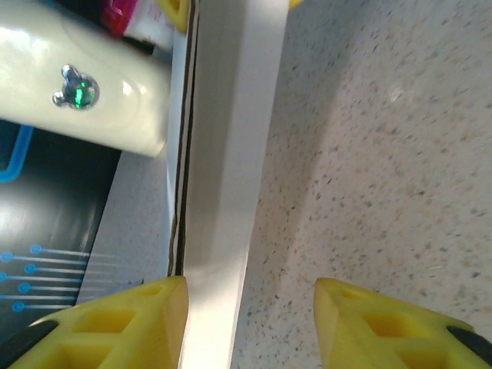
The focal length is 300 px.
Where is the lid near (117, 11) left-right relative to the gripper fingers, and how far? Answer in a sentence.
The arm's lateral step to align the jaws with the lid near (117, 11) is 15.1 cm to the left.

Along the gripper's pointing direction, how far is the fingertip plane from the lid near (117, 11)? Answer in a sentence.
Counting only the direction the gripper points, the lid near (117, 11) is ahead of the jaw tips by 31.2 cm.

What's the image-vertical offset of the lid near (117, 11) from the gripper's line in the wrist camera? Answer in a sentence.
The up/down move of the end effector in its own frame that lines it up with the lid near (117, 11) is 9.4 cm up.

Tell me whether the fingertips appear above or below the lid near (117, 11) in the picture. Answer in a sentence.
In the picture, the fingertips are below the lid near (117, 11).

